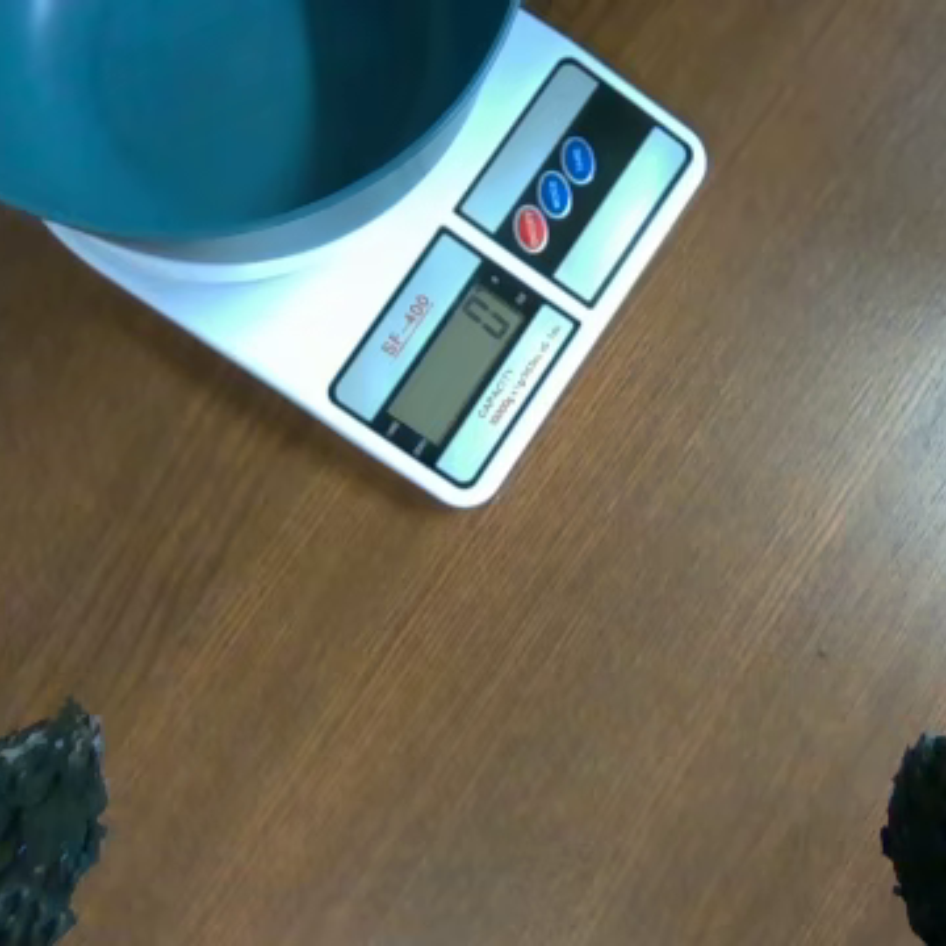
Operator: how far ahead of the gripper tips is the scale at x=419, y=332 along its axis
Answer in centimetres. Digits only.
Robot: 19.8
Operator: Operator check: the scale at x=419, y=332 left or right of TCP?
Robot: left
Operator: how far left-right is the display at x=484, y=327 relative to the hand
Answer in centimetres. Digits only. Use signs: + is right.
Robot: -0.9
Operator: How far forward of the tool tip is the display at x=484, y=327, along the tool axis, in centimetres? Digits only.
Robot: 20.2
